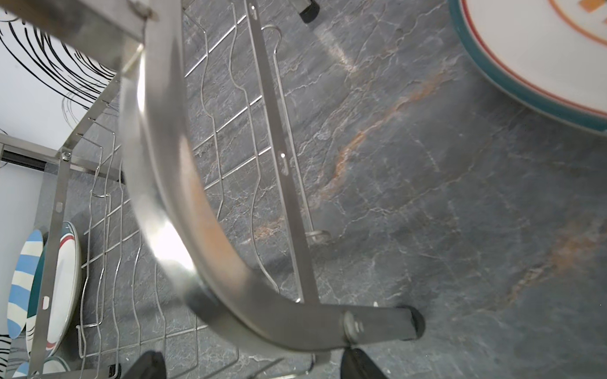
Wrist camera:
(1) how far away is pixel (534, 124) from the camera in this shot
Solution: Approx. 16cm
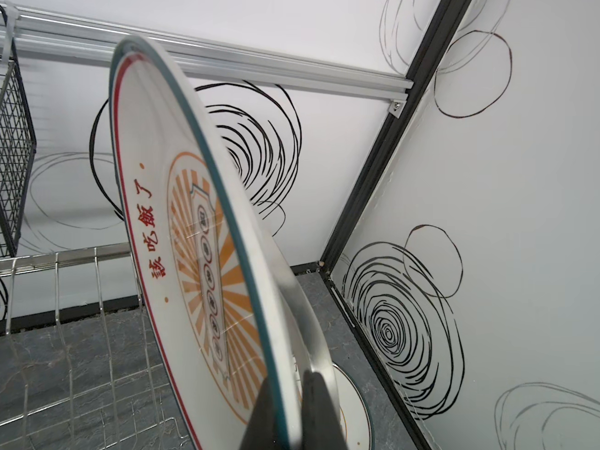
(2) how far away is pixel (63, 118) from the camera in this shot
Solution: Approx. 35cm
